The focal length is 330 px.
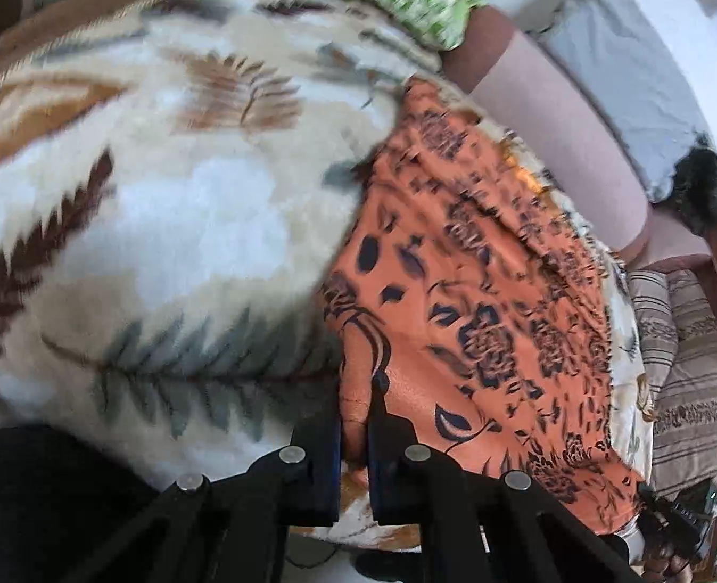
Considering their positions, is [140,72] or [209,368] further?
[140,72]

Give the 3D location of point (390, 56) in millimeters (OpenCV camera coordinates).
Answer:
(55, -375, 423)

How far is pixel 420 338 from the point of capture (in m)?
0.217

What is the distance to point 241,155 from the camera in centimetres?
19.9

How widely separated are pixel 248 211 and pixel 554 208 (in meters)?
0.522

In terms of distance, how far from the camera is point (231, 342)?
0.158 meters

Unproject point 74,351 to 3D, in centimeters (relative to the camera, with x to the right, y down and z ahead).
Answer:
(-13.9, 2.8, 11.4)

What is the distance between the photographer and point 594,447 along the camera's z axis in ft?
1.015

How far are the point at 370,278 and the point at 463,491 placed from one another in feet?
0.526

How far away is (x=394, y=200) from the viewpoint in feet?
0.819

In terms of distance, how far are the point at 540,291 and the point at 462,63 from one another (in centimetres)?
50.4

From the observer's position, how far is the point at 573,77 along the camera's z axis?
54.6 centimetres

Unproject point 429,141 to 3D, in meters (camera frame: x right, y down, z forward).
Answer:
(0.077, -0.161, 0.320)

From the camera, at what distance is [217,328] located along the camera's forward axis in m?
0.156

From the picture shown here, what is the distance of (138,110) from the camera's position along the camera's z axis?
0.565 ft

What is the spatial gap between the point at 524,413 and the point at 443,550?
0.250m

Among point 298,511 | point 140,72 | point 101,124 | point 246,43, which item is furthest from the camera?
point 246,43

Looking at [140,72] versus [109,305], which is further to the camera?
[140,72]

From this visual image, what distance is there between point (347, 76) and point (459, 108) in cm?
23.2

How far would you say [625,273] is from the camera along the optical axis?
74.7cm

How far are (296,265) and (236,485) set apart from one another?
0.462 ft

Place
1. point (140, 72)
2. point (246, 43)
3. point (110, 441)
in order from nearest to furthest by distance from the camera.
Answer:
1. point (110, 441)
2. point (140, 72)
3. point (246, 43)

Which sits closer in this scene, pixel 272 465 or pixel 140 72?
pixel 272 465
